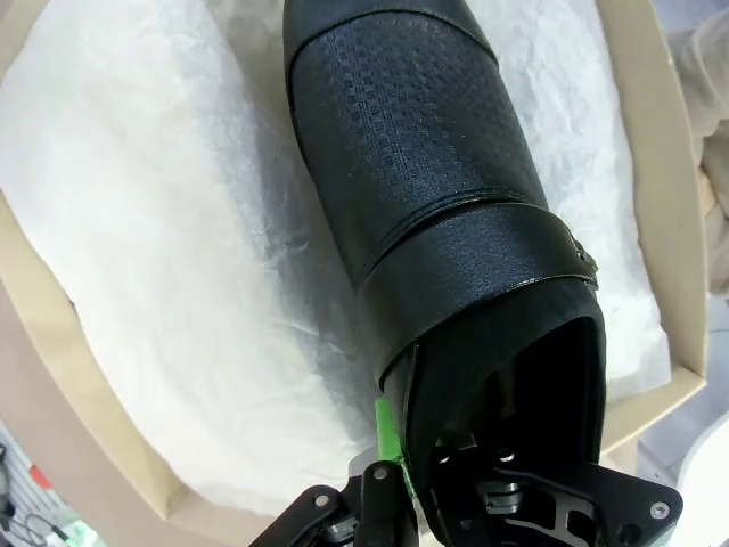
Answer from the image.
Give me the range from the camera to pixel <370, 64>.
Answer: 10.4 cm.
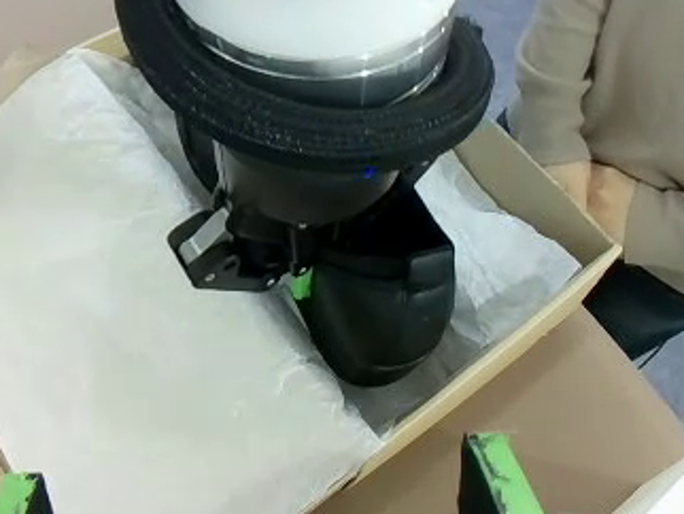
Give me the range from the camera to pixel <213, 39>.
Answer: 19.3 cm.
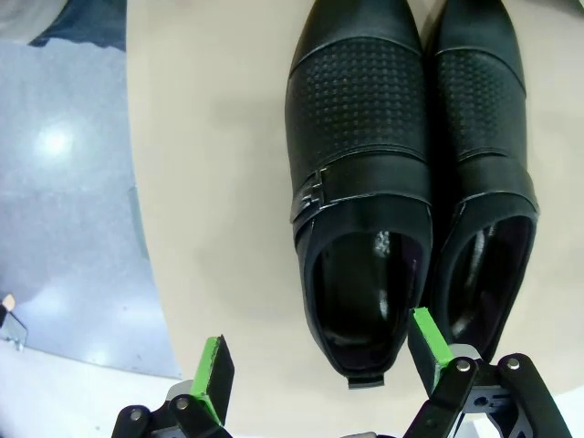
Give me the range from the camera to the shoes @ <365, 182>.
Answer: 15.6 cm.
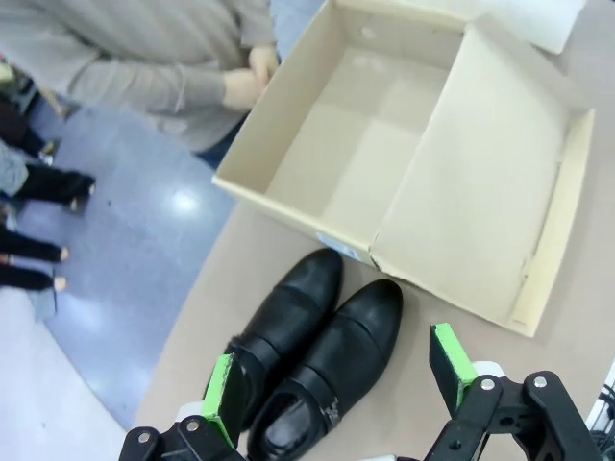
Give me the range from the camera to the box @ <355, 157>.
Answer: 48.0 cm.
